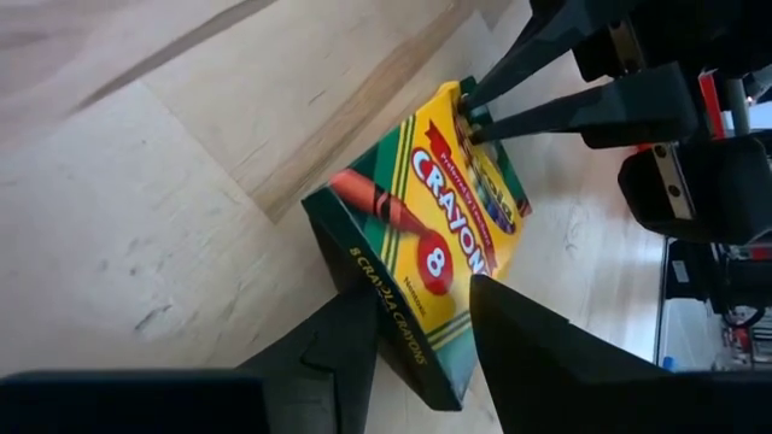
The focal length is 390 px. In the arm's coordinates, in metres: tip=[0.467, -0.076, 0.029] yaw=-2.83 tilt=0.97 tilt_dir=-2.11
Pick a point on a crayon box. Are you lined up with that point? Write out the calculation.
Crayon box: at (416, 215)
Spot straight below the gripper: (425, 288)
Gap right in the picture ≈ -0.003 m
Gap up in the picture ≈ 0.021 m
Picture right, in the arm's axes = (cos(yaw), sin(yaw)) = (cos(-2.83), sin(-2.83)) = (-0.952, -0.307)
Picture up, in the arm's axes = (-sin(yaw), cos(yaw)) = (0.307, -0.952)
Move = gap right * picture right + gap up * picture up = -0.003 * (-0.952, -0.307) + 0.021 * (0.307, -0.952) = (0.009, -0.019) m
Goal = tip + move = (0.467, -0.076) + (0.009, -0.019) = (0.476, -0.095) m
Distance to move = sqrt(0.009^2 + (-0.019)^2) = 0.021 m
Lined up (within 0.02 m)? 0.021 >= 0.02, so no
